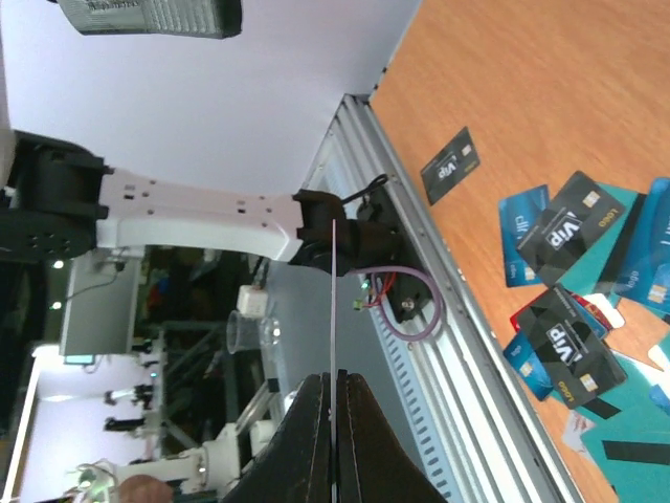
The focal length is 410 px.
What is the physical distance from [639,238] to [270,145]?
0.60 m

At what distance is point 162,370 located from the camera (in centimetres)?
311.6

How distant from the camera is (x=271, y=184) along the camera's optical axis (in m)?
0.83

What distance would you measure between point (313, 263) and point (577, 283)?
0.862 ft

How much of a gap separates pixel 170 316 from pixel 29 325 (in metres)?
1.23

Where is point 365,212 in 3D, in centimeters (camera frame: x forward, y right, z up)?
(58.9, 4.8, 5.2)

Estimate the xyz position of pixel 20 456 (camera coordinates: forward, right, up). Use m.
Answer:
(2.701, -2.065, -1.376)

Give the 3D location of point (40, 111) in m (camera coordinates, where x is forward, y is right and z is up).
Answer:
(0.604, -0.433, 0.203)

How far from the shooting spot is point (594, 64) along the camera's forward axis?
326 mm

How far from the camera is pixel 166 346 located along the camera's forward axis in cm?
340.8

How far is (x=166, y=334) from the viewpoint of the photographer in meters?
3.49

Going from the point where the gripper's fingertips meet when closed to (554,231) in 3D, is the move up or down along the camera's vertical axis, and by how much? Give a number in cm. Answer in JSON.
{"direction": "up", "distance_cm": 4.8}

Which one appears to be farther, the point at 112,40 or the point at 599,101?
the point at 112,40

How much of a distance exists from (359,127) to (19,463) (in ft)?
10.95

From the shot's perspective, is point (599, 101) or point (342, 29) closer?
point (599, 101)

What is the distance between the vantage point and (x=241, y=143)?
73.8 cm

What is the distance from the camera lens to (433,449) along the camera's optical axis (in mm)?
440

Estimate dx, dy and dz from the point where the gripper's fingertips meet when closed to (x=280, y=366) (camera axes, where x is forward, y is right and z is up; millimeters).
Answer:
(772, -110, -214)

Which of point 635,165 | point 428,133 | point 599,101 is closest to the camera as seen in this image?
point 635,165

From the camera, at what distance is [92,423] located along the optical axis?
9.628 ft

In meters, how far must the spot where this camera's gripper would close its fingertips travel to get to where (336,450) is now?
0.03

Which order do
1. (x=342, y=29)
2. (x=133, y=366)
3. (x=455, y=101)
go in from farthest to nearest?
(x=133, y=366)
(x=342, y=29)
(x=455, y=101)

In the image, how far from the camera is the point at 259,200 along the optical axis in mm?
437

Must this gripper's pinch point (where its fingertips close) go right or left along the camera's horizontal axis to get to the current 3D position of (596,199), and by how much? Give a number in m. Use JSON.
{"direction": "right", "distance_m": 0.203}

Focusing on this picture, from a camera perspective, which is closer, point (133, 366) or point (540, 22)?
point (540, 22)

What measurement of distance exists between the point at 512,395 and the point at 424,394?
4.10 inches

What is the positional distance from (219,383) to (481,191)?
3.45m
